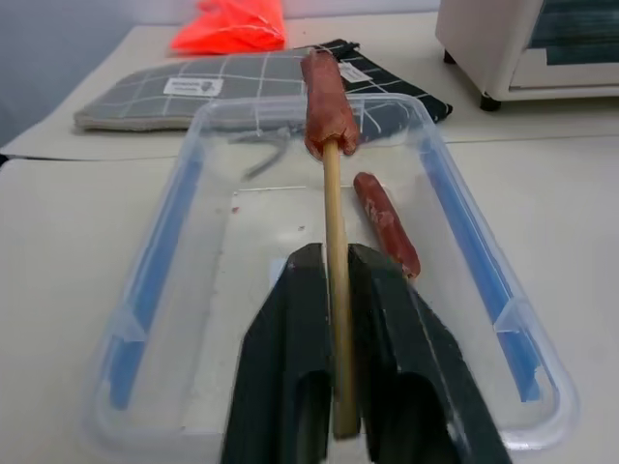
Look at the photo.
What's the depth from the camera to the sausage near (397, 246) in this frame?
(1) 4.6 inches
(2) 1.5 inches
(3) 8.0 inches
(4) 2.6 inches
3
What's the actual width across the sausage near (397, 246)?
0.6 inches
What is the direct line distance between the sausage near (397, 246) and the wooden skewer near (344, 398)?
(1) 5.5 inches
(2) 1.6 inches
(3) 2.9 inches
1
